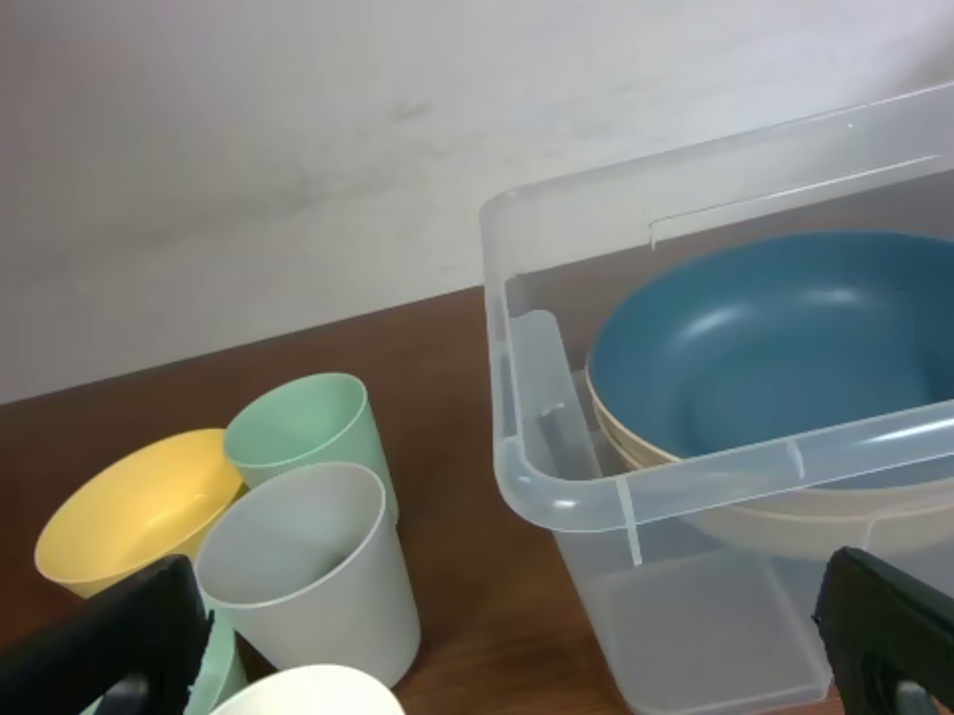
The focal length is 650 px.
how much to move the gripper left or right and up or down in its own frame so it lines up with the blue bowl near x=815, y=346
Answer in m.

Right by 0.166m and down by 0.080m.

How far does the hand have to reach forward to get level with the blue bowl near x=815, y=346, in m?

0.256m.

